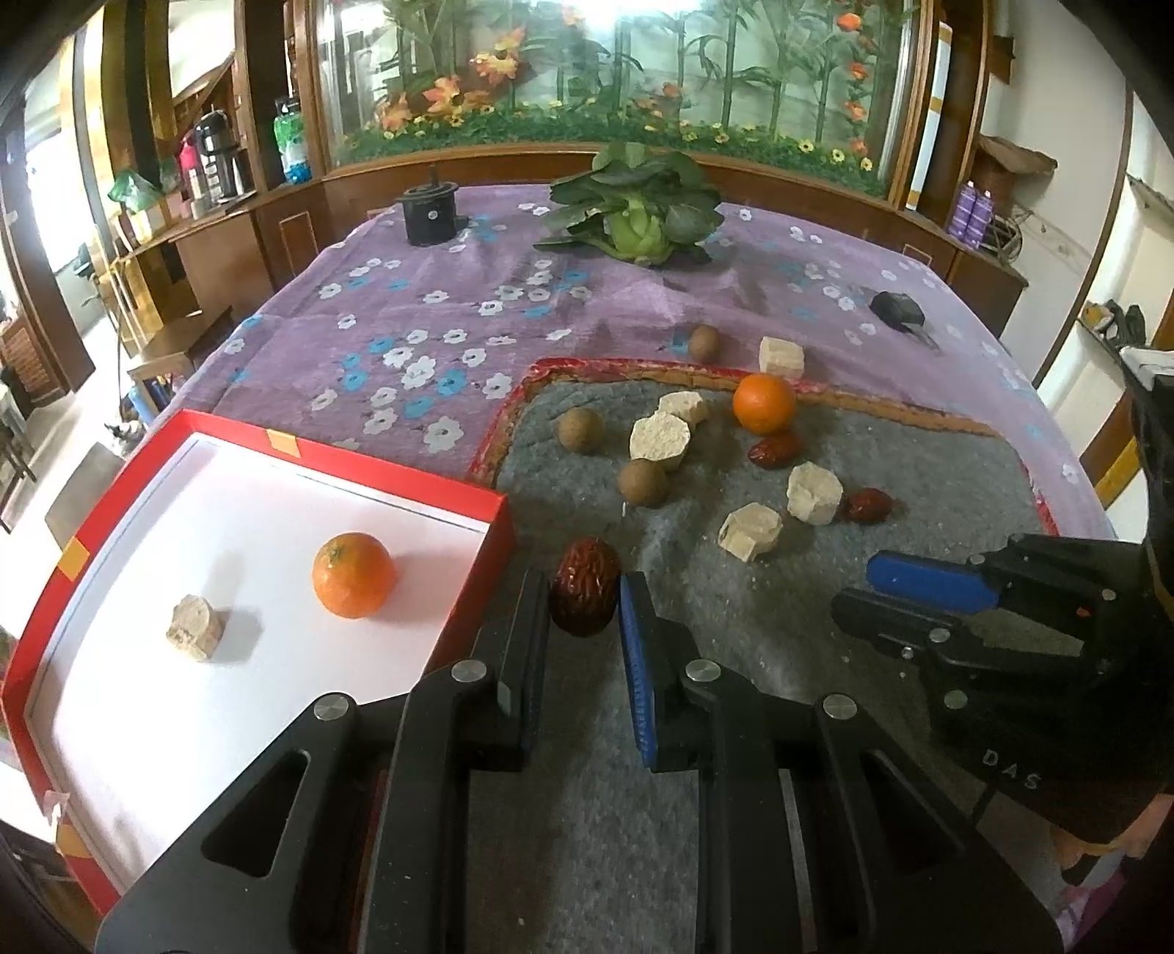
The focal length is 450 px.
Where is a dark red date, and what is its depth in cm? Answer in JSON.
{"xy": [585, 596], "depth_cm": 12.1}
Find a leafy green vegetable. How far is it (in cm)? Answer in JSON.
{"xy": [636, 205], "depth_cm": 35.2}
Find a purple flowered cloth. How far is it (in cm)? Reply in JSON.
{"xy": [412, 323], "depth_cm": 32.2}
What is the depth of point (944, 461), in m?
0.236
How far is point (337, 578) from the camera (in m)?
0.146
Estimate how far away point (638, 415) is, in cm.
24.6
